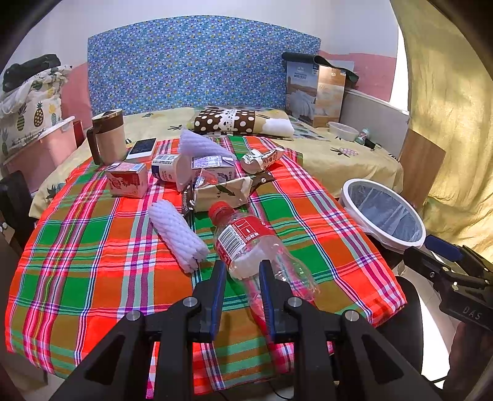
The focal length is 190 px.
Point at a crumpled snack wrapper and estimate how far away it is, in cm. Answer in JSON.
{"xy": [261, 158], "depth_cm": 34.9}
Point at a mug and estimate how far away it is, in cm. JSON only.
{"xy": [107, 137], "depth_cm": 33.9}
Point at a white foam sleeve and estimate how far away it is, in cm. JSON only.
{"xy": [177, 234], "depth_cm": 19.4}
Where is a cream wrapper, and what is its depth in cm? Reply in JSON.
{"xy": [222, 191], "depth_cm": 26.3}
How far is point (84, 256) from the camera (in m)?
0.186
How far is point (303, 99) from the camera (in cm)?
118.4
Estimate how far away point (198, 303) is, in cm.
7.5
